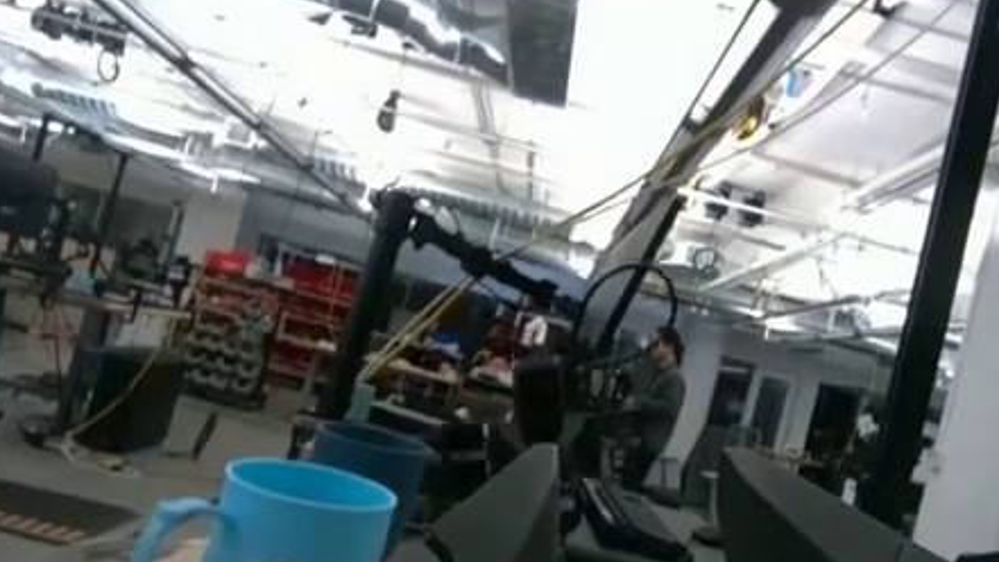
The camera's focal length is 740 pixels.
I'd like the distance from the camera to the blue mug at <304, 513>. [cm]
~34.2 centimetres
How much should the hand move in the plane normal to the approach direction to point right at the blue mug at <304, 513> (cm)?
13.7 centimetres left and 13.3 centimetres down
